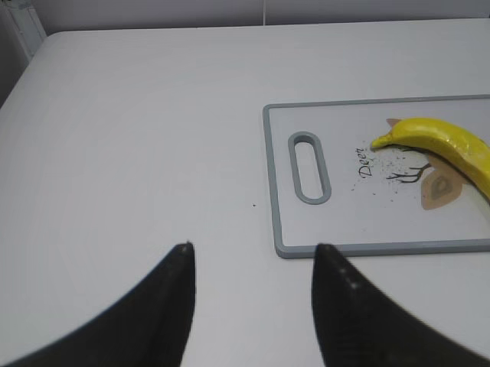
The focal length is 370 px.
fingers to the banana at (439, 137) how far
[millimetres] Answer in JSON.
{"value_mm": 381}
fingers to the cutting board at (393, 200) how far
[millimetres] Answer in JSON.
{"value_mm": 327}
